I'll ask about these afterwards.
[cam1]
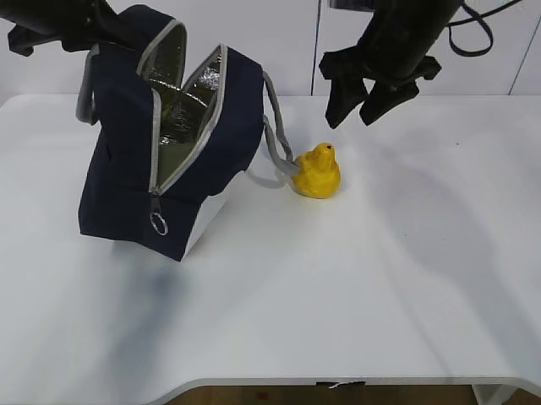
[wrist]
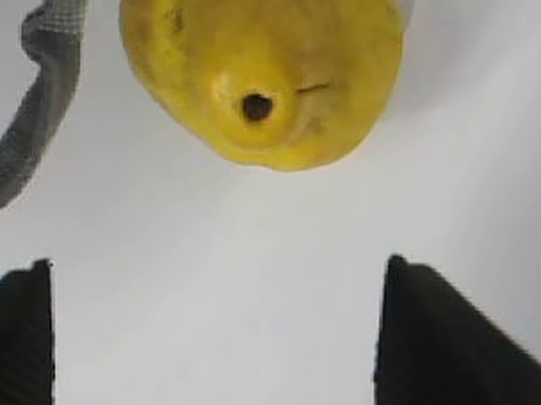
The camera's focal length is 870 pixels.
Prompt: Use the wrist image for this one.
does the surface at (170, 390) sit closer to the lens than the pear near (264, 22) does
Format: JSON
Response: {"value": false}

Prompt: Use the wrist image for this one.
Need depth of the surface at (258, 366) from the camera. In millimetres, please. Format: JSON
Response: {"value_mm": 276}

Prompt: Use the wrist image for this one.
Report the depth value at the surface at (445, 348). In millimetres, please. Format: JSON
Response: {"value_mm": 96}

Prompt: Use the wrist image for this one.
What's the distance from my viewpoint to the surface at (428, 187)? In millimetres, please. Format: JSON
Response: {"value_mm": 260}

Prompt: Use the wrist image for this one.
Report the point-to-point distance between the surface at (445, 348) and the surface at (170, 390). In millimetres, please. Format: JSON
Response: {"value_mm": 197}

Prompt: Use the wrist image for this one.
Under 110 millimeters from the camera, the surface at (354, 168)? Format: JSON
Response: {"value": false}

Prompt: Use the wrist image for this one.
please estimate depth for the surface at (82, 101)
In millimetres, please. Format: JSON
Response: {"value_mm": 272}

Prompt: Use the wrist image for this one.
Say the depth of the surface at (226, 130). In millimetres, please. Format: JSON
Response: {"value_mm": 182}

